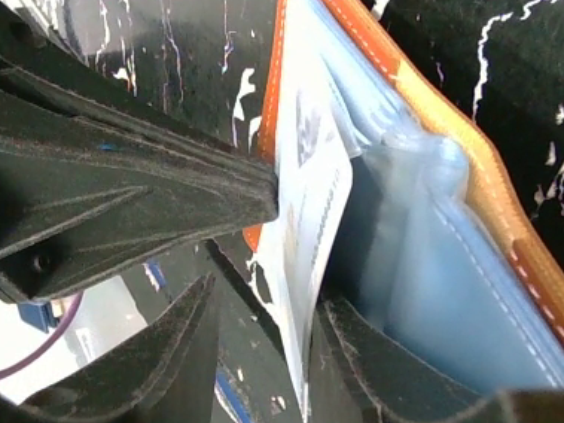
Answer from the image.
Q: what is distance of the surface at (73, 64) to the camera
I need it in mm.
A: The camera is 154 millimetres from the surface at (73, 64).
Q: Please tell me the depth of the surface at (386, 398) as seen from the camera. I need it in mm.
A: Roughly 73 millimetres from the viewpoint.
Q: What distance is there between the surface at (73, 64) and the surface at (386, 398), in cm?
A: Best guess: 12 centimetres.
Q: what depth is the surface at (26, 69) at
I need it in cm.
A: I'd estimate 14 centimetres.
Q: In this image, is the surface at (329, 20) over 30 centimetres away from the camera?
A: Nope
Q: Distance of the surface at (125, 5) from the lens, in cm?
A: Estimated at 26 centimetres.
